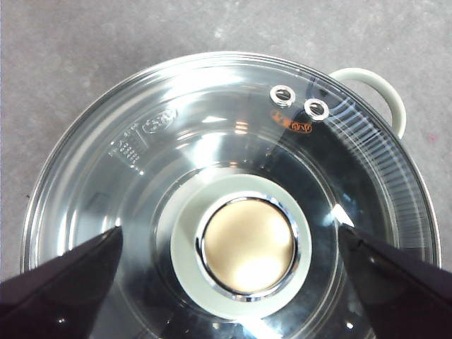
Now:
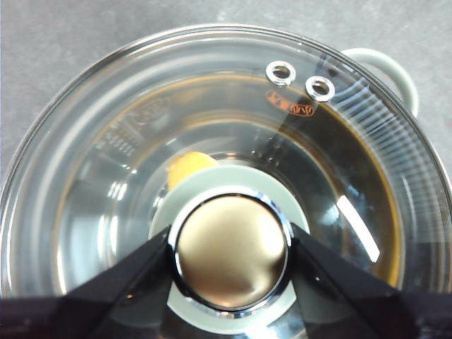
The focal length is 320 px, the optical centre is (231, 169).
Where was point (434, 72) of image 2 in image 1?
[414, 90]
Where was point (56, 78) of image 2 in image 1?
[55, 87]
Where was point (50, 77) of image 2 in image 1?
[49, 85]
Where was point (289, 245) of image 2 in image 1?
moved
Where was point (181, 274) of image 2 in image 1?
moved
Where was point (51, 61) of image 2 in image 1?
[51, 70]
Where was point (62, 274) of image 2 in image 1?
hidden
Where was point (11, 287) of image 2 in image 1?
hidden
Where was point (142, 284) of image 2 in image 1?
on the gripper
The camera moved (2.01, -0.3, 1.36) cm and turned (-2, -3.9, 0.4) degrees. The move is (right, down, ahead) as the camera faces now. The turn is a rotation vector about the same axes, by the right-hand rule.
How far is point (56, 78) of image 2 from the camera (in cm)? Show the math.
Match in image 1: (55, 87)
Lens distortion: small
With the camera's turn undone = (55, 87) rotated by (2, 3.9, -0.4) degrees = (80, 79)
Shift in x = 80 - 56 = 24 px
Pixels from centre = 80 - 231 = -151 px
Depth = (focal length × move right - pixels from centre × move ahead) / shift = (320 × 2.01 - (-151) × 1.36) / 24 = (643.2 - (-205.36)) / 24 = 848.56 / 24 = 35.4 cm
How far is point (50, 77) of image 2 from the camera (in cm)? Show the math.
Match in image 1: (49, 85)
Lens distortion: small
With the camera's turn undone = (49, 85) rotated by (2, 3.9, -0.4) degrees = (75, 77)
Shift in x = 75 - 50 = 25 px
Pixels from centre = 75 - 231 = -156 px
Depth = (focal length × move right - pixels from centre × move ahead) / shift = (320 × 2.01 - (-156) × 1.36) / 25 = (643.2 - (-212.16)) / 25 = 855.36 / 25 = 34.2 cm
